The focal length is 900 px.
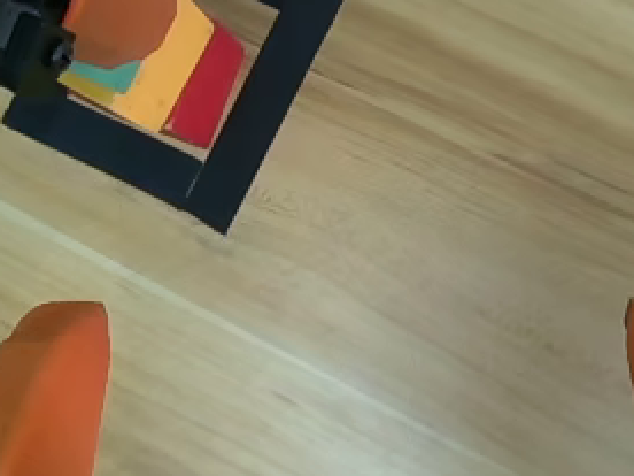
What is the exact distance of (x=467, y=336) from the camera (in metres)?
0.313

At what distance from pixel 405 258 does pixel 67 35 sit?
0.177 metres

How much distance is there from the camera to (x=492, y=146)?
31.7cm

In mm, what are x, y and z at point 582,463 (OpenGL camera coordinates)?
(91, -77, -302)

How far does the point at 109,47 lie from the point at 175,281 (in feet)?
0.474

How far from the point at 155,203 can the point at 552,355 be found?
0.155 metres

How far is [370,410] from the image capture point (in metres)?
0.318

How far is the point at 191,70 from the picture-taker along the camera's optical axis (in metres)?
0.294

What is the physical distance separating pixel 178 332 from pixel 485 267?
115 mm

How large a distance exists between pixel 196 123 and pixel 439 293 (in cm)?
10.5

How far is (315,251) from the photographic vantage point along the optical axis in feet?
1.071

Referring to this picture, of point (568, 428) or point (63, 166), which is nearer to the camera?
point (568, 428)

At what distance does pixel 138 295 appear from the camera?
338 mm

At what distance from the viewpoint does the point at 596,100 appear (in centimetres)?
31.2

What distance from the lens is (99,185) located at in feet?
1.131

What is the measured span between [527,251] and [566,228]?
1.5 centimetres

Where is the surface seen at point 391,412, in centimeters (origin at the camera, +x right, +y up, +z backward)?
(2.7, -6.2, -31.6)

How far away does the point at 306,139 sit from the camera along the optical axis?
330 mm

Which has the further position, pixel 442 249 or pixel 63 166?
pixel 63 166

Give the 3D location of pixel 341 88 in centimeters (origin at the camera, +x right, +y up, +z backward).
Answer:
(0.9, 5.4, -33.0)

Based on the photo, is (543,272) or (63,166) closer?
(543,272)
